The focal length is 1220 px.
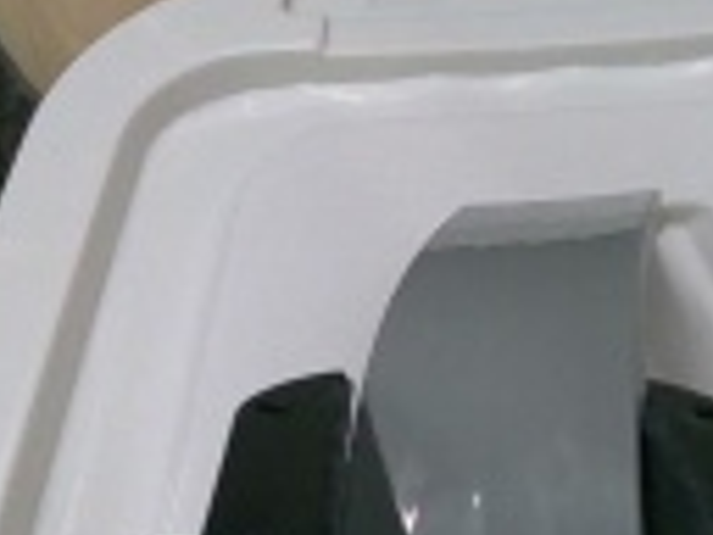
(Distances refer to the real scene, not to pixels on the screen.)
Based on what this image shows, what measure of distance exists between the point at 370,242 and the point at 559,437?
0.091m

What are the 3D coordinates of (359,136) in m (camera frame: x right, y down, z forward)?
(0.001, -0.020, 0.189)

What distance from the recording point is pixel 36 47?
0.508 metres

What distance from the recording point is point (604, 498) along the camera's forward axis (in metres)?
0.085

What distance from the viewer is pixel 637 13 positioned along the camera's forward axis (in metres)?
0.193

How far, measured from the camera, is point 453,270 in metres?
0.107

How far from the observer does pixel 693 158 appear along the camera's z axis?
0.592 ft

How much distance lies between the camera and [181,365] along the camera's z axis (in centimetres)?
17.1

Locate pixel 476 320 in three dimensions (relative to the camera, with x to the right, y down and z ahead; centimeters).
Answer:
(1.0, 0.4, 9.9)

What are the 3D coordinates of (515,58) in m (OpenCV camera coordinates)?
(0.025, -0.032, 0.191)

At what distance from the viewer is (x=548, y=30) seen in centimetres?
19.2

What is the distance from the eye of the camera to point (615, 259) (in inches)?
4.11

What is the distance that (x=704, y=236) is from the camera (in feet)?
0.563
